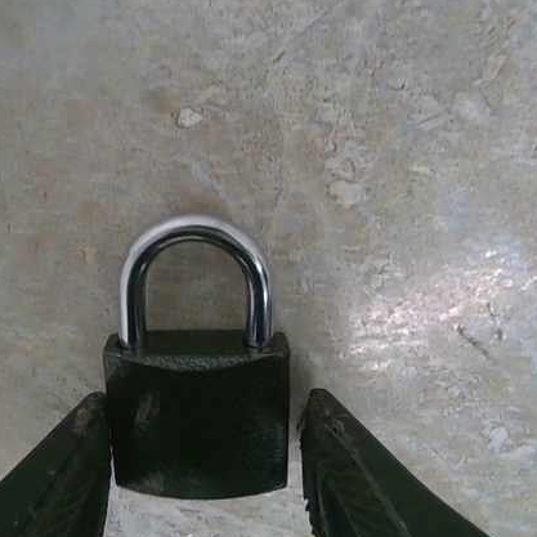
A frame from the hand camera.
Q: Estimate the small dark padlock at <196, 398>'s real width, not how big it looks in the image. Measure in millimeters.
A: 31 millimeters, roughly.
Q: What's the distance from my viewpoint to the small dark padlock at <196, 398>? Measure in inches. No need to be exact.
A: About 3 inches.
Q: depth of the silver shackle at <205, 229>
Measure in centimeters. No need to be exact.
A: About 8 centimeters.
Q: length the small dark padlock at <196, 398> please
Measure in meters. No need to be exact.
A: It's about 0.05 meters long.
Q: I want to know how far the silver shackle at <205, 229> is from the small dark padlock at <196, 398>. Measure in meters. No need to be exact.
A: Approximately 0.03 meters.
